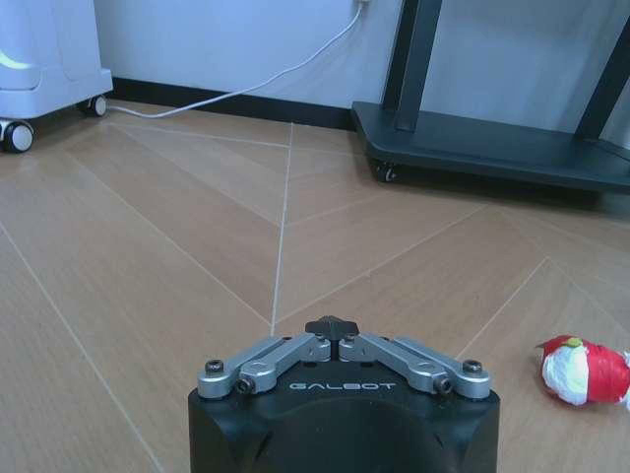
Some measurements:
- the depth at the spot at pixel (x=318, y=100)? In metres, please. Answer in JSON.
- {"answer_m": 1.063}
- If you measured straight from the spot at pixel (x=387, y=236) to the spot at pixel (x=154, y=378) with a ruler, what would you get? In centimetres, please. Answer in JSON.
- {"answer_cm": 37.9}
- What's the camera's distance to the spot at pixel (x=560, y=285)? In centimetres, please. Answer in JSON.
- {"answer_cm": 51.7}
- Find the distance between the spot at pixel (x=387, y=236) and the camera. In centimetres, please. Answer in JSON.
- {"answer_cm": 57.4}
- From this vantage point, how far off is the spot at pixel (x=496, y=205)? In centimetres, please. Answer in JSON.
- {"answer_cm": 74.4}
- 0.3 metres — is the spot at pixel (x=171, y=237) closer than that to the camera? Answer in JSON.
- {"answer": false}
